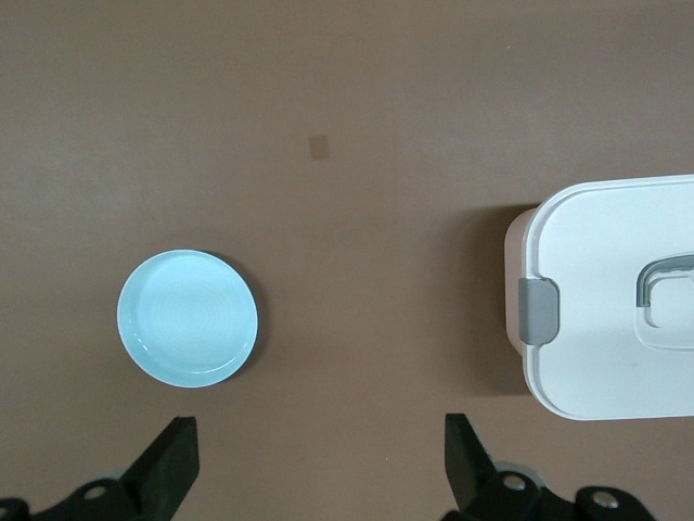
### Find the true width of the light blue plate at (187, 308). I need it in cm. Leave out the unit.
19

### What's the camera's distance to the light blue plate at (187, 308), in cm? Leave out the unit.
56

